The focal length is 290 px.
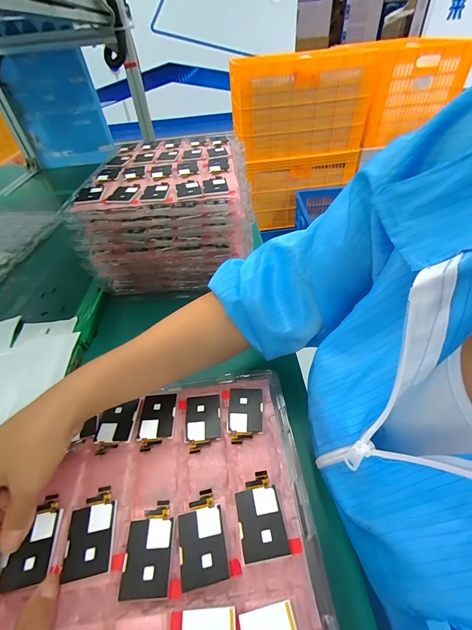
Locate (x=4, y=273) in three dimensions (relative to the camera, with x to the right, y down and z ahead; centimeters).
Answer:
(-40.0, -7.1, 49.6)

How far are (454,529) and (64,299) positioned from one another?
0.53m

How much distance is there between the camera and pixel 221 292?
0.29 meters

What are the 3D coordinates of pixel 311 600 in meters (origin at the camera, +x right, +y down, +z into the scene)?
(0.052, 0.195, 0.197)

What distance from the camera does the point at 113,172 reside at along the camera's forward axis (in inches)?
18.37

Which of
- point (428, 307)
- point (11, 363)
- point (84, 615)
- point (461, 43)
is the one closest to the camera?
point (428, 307)

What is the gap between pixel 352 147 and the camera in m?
1.34

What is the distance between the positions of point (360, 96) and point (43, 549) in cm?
165.9

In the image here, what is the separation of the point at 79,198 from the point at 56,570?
1.313ft

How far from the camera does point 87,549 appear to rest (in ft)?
0.71

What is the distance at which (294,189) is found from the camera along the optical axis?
59.76 inches

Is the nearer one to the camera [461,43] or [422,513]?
[422,513]

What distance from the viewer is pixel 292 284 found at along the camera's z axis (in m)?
0.26

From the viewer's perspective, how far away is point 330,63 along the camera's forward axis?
1.16m

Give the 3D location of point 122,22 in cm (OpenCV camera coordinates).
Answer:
(-30.4, -78.1, 76.9)

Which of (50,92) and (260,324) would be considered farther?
(50,92)

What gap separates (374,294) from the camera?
0.20 metres

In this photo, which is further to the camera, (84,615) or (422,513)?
(84,615)

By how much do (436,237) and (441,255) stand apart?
0.02 metres

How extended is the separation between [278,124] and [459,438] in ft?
4.78

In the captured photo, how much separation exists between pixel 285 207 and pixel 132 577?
5.295ft

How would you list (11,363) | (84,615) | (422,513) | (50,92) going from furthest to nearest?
(50,92), (11,363), (84,615), (422,513)

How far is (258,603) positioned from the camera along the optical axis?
19.5cm
